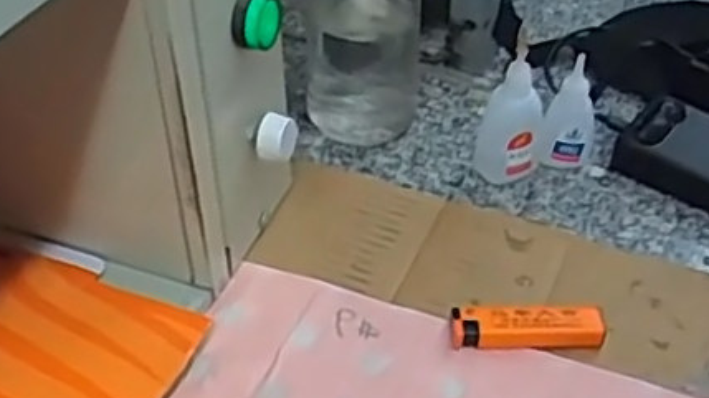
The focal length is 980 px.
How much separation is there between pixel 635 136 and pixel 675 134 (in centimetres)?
2.6

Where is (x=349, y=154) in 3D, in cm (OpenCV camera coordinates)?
(-0.3, -3.0, 66.0)

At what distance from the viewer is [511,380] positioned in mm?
501

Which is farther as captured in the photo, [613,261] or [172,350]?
[613,261]

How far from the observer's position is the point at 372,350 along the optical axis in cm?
51.7

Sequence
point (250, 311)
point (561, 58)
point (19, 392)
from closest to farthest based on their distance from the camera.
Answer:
1. point (19, 392)
2. point (250, 311)
3. point (561, 58)

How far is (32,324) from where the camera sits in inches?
20.10

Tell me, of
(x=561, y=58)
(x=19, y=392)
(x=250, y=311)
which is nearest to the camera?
(x=19, y=392)

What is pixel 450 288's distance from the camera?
55.2 cm

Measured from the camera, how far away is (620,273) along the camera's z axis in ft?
1.825

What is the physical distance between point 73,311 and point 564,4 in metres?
0.487

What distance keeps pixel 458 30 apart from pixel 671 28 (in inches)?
6.51

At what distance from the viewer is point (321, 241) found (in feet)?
1.906

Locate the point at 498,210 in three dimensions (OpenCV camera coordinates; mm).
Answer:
(90, 7, 611)

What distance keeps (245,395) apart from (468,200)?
20.1 centimetres

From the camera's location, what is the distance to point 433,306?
0.542m

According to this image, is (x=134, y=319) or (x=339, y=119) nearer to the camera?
(x=134, y=319)

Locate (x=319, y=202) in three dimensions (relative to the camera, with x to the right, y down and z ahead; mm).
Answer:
(-21, 2, 610)

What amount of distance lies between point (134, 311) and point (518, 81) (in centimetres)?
26.1

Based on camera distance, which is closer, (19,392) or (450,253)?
(19,392)

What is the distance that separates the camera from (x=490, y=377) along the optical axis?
50.2 cm

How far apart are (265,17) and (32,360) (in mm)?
203

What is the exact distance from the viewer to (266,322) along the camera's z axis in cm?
53.5
